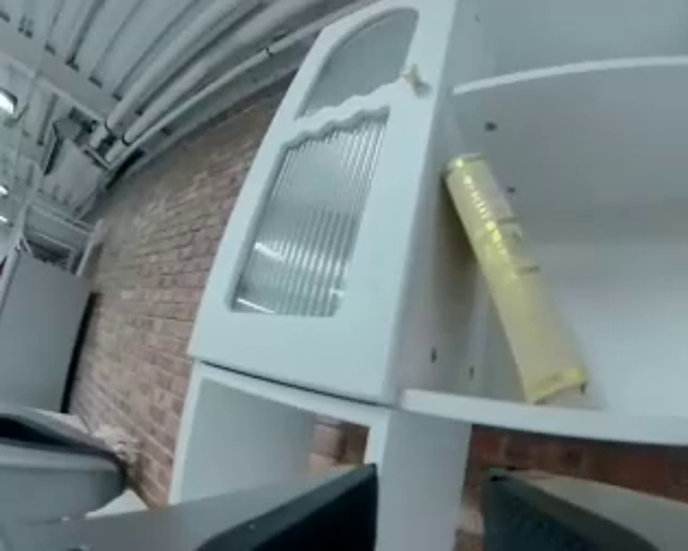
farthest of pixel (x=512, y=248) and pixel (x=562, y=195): Pixel (x=562, y=195)
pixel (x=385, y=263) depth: 0.266 metres
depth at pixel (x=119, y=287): 1.710 metres
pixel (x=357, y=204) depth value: 0.327 metres
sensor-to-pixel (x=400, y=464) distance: 0.237 metres
